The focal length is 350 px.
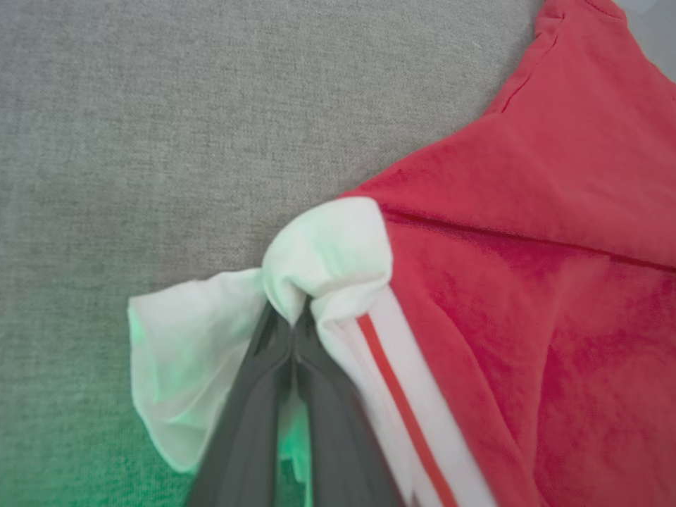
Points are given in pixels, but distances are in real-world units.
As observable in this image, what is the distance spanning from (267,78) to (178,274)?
0.079m

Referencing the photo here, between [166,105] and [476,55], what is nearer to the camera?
[166,105]

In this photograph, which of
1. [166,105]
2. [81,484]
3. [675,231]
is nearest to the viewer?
[81,484]

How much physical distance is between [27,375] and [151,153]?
0.068 metres

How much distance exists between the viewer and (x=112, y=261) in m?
0.087

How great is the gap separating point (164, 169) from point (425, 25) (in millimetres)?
139

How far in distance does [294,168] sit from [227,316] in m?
0.054

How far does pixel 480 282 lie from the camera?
120 millimetres

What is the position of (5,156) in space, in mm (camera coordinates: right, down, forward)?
(-95, -28, 85)

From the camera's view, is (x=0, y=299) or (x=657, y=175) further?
(x=657, y=175)

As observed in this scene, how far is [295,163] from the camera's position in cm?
11.4

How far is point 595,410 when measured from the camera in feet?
0.402

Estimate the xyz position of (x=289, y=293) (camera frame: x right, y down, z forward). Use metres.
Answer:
(-0.012, 0.010, 0.085)

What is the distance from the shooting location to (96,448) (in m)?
0.076

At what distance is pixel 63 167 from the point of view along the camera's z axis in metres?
0.090

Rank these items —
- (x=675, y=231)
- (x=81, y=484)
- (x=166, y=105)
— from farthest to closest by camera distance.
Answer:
(x=675, y=231) > (x=166, y=105) > (x=81, y=484)

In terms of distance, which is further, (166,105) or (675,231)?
(675,231)

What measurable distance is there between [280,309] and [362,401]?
0.028m

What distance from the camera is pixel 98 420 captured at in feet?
0.254

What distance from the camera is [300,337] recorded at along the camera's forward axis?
79 mm

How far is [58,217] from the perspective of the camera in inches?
3.36

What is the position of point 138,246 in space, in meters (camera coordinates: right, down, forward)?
(-0.056, -0.002, 0.090)

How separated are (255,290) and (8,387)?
63mm
